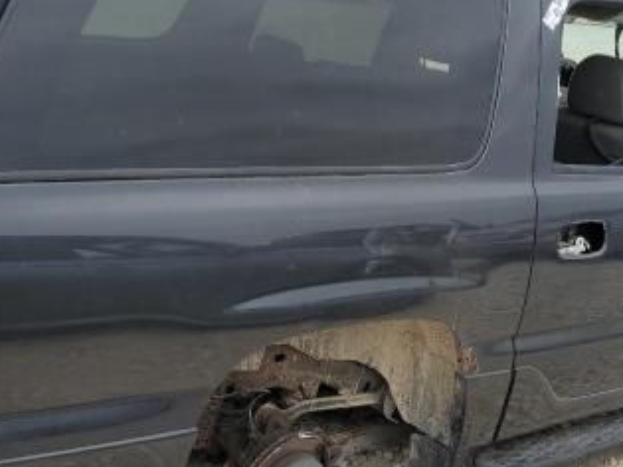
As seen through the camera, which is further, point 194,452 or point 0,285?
point 194,452

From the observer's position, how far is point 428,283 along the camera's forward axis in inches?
103

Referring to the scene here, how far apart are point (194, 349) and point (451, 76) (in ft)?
3.48

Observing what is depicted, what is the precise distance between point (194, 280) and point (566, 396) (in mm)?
1595

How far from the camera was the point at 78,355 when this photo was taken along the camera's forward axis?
6.96 ft

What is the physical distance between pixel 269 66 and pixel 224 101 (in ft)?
0.52

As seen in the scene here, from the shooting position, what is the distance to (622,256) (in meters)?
3.09

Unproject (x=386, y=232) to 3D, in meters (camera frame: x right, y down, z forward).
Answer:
(0.20, 0.00, 2.51)

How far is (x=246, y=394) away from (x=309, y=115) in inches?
36.0

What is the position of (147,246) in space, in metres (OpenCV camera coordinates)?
(-0.37, 0.03, 2.14)

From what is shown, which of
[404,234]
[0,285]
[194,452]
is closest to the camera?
[0,285]

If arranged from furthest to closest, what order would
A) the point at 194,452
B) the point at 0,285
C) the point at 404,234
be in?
the point at 194,452 > the point at 404,234 > the point at 0,285

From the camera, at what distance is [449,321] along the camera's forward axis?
2.73 meters

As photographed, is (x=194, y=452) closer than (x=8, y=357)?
No

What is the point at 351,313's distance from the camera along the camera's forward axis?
8.20ft

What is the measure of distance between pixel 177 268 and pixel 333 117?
592mm

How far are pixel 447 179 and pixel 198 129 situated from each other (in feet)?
2.54

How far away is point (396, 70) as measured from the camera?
2575 mm

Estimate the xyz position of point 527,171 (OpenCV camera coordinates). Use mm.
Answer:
(637, -184, 2812)

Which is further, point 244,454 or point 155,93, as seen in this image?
point 244,454

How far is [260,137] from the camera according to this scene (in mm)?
2335

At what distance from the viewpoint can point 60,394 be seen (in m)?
2.14

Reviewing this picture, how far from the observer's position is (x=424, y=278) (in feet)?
8.57
